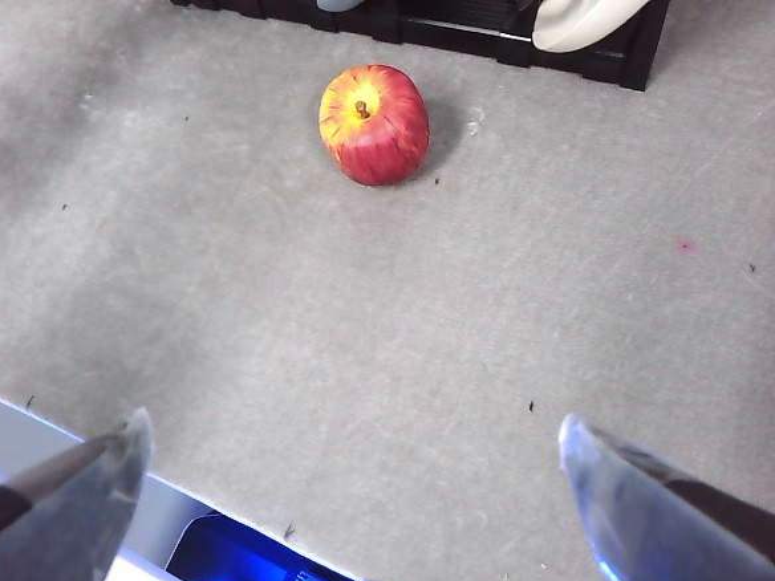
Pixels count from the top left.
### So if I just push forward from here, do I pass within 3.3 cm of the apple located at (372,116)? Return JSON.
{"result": false}

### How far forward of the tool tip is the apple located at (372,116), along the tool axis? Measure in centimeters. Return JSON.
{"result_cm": 27.4}

